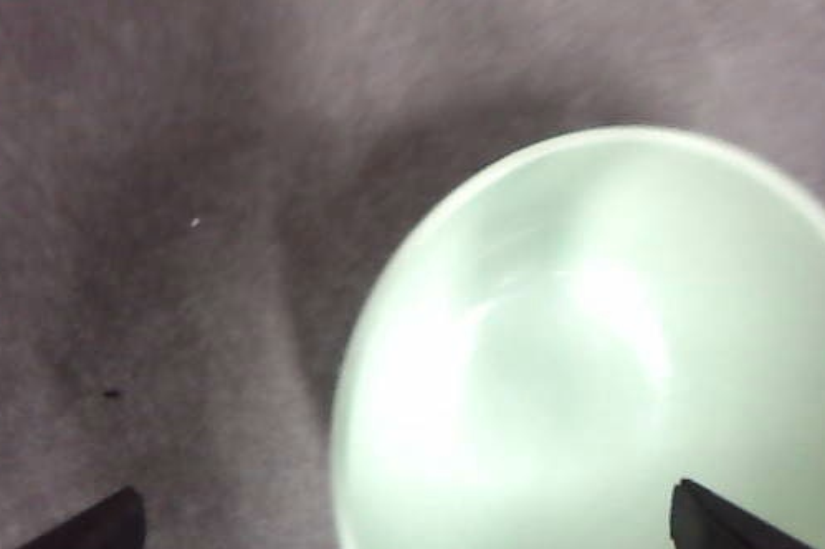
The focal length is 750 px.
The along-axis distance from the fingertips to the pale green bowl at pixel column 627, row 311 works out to 98 mm.
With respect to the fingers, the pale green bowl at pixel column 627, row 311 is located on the right.
